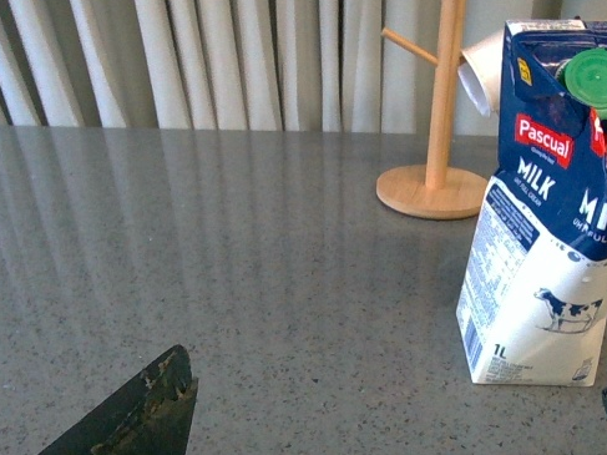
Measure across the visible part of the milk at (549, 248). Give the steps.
Actual size ~ 19.6 cm
Endpoints: (526, 384), (588, 23)
Size in the image = sqrt((588 - 526)**2 + (384 - 23)**2) = 366 px
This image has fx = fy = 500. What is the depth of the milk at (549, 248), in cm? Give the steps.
Distance from the camera = focal length * actual size / size in the image = 500 * 19.6 / 366 = 26.8 cm
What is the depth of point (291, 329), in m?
0.342
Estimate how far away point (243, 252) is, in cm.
43.5
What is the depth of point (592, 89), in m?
0.219
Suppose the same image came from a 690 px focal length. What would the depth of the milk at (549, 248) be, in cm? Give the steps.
Distance from the camera = focal length * actual size / size in the image = 690 * 19.6 / 366 = 37.0 cm
